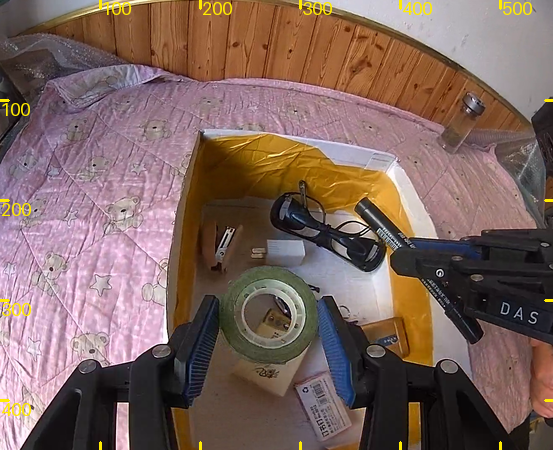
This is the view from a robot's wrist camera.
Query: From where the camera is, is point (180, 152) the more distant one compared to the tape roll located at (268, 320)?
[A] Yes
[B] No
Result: A
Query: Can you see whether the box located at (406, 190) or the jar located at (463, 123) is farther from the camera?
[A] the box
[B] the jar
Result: B
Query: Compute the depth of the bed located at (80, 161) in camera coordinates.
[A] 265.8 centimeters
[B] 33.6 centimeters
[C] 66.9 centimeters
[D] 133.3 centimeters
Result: B
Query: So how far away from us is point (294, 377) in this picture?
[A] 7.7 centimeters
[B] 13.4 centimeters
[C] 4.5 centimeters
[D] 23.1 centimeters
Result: D
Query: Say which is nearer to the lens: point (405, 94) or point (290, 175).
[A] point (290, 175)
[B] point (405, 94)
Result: A
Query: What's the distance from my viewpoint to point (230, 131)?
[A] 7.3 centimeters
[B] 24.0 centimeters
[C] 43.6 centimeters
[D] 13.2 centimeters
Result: B
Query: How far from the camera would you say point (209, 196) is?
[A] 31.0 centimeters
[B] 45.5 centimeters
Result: A
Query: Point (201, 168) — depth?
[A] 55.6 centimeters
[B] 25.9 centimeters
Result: B
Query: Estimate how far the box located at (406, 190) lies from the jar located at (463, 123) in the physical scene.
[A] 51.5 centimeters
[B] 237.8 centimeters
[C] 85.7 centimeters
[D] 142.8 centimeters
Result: A
